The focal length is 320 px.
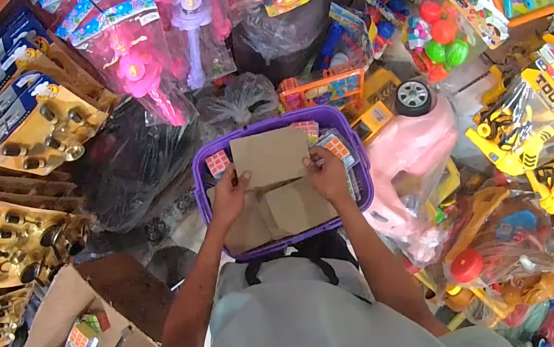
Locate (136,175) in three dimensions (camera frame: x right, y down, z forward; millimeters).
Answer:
(-497, 10, 1049)

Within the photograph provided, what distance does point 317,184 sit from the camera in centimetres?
65.4

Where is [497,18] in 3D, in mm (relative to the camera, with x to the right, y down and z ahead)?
(452, -327, 489)

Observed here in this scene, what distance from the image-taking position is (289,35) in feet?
3.014

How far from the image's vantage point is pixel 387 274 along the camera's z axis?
0.503 m

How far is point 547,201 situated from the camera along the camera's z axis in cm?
68.7

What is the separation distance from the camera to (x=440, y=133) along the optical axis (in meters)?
1.039

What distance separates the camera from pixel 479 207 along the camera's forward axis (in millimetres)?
1148

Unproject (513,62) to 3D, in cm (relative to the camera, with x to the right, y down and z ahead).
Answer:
(64.3, -31.0, 66.0)

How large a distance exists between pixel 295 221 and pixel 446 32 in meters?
0.570

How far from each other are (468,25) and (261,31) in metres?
0.616

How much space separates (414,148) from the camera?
1059 mm

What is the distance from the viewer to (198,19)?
52.6cm

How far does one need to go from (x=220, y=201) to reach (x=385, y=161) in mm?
659

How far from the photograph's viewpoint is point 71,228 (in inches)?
28.46
